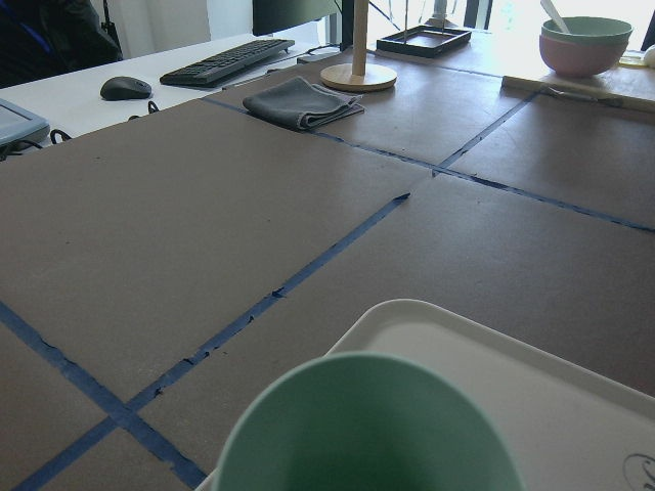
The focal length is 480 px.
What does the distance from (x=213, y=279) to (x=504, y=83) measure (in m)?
0.630

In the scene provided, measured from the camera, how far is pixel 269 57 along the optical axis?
1265mm

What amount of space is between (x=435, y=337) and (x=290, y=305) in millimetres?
101

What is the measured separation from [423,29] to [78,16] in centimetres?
92.8

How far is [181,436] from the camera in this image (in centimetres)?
25.0

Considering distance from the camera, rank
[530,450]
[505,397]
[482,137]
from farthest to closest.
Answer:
1. [482,137]
2. [505,397]
3. [530,450]

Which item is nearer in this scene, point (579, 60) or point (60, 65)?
point (579, 60)

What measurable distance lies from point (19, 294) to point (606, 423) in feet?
1.272

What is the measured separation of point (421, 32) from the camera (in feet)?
3.410

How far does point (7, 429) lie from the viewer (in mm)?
253

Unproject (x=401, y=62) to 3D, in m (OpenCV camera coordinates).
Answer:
(0.139, -0.349, 0.896)

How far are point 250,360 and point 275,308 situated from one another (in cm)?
4.9

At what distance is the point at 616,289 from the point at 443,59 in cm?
68.7

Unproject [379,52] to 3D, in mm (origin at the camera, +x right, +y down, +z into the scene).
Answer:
(103, -393, 955)

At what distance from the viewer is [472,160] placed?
53.6 cm

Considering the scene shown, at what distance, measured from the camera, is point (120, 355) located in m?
0.296

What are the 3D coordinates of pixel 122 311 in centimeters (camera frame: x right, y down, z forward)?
(-14.2, 4.4, 32.9)

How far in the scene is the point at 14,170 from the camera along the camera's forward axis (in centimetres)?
51.3

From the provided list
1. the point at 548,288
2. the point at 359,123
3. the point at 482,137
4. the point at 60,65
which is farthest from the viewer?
the point at 60,65

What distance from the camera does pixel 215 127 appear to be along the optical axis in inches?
24.42

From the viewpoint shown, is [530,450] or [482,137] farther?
[482,137]

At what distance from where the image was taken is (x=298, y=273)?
36.4cm

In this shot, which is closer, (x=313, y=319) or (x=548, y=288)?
(x=313, y=319)
